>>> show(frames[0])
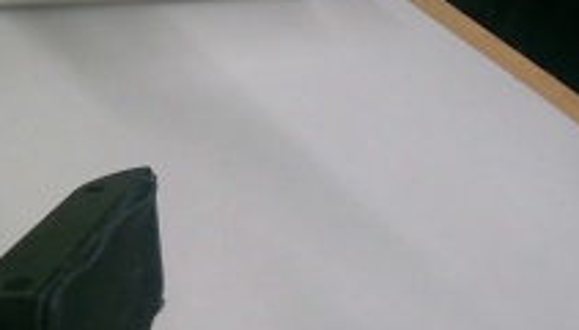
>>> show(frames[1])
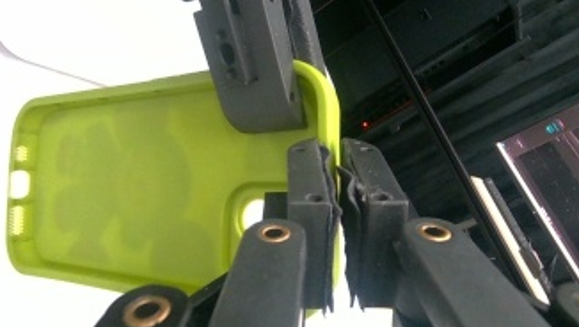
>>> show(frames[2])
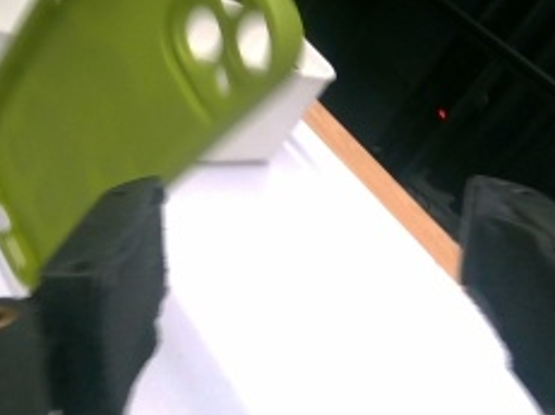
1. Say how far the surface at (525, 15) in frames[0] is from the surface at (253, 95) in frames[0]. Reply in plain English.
145.7 cm
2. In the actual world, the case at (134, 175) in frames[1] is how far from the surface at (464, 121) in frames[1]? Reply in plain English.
Approximately 207.7 cm.
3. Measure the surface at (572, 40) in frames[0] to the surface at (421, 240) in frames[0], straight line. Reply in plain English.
Straight line: 174.8 cm.
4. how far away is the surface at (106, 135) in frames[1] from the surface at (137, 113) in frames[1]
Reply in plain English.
roughly 1.9 cm
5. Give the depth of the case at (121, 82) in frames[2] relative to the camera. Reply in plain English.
About 16.0 cm from the camera.
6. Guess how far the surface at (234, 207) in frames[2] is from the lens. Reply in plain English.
Looks like 38.0 cm.
